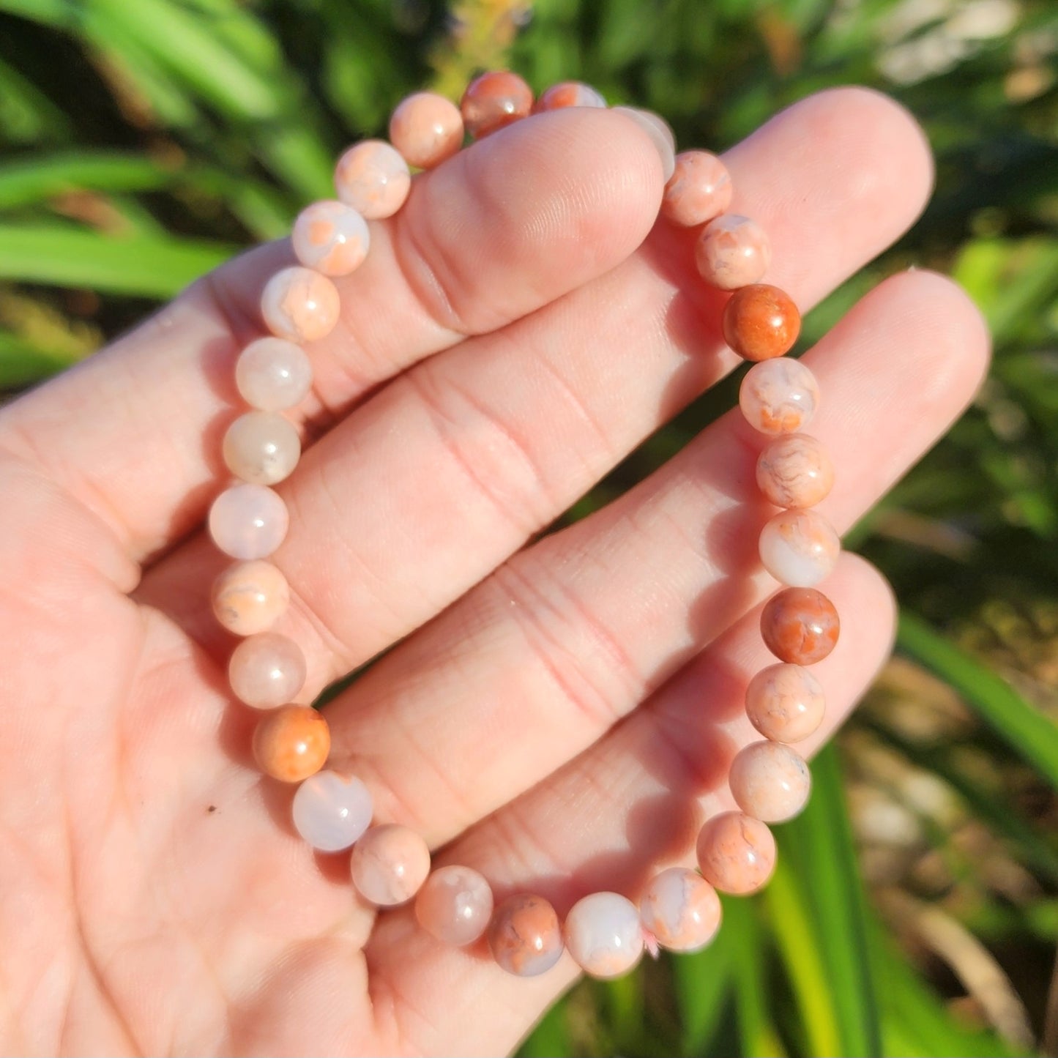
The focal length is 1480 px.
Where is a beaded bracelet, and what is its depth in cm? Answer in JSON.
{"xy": [781, 554], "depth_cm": 11.3}
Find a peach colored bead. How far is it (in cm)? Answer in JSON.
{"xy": [735, 853], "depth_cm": 11.0}
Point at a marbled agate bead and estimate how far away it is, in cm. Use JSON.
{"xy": [680, 910], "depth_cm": 10.9}
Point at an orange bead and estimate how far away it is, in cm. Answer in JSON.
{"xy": [761, 322], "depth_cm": 11.5}
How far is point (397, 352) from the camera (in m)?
0.12
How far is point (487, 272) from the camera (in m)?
0.11
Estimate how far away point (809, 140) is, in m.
0.12
